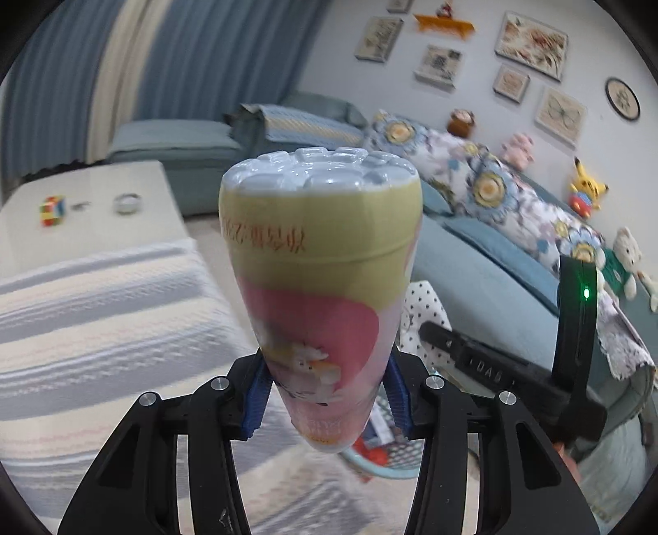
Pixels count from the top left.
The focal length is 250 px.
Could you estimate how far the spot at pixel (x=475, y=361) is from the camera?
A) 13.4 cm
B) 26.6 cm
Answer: A
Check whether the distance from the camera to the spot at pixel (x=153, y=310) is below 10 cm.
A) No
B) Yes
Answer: A
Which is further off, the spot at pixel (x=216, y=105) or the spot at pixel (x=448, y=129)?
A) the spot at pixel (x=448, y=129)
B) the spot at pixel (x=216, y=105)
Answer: B
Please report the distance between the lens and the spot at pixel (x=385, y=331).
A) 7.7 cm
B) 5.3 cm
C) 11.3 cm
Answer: A
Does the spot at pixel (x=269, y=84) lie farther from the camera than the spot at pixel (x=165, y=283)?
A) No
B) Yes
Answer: B
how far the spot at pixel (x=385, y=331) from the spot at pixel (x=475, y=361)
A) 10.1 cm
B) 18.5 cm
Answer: A
